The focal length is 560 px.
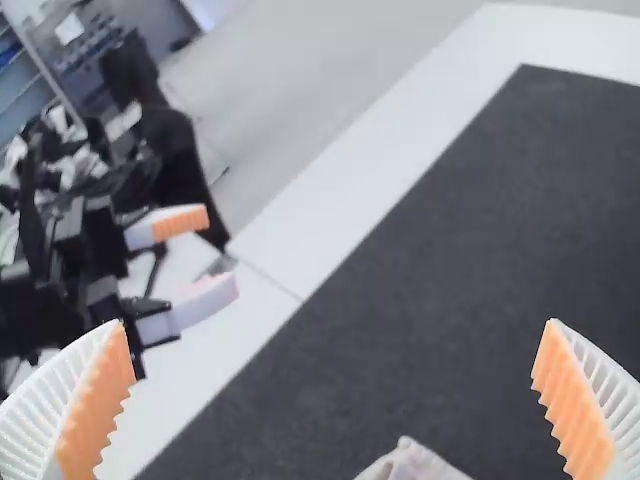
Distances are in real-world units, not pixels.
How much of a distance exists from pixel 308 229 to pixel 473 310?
32.9 cm

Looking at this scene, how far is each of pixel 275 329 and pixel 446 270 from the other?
0.233m

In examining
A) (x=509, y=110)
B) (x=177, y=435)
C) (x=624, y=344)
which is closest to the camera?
(x=624, y=344)

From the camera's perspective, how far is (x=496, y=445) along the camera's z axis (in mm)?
466

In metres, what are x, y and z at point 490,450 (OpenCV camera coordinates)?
(0.152, 0.186, 0.465)

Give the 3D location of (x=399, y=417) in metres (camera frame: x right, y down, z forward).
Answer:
(0.073, 0.169, 0.538)

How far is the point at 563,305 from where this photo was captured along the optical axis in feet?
1.758

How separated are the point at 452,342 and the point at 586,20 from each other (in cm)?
82.1

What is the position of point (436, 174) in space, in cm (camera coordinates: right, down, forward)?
(16.0, -11.4, 79.6)

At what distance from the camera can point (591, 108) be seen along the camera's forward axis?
736 mm

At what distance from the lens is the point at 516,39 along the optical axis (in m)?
1.008

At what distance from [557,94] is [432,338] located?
491mm

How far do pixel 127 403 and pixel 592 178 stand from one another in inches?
28.51

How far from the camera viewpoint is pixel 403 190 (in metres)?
0.806

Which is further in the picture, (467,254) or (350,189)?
(350,189)

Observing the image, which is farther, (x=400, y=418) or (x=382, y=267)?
(x=382, y=267)

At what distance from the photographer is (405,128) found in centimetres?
93.3

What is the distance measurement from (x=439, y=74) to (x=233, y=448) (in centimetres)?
79.6

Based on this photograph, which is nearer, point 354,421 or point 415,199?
point 354,421

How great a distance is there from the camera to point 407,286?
0.662 meters

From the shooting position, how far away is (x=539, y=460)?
430 mm

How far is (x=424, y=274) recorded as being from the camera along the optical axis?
66.3cm

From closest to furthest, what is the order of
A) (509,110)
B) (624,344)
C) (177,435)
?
(624,344) → (177,435) → (509,110)
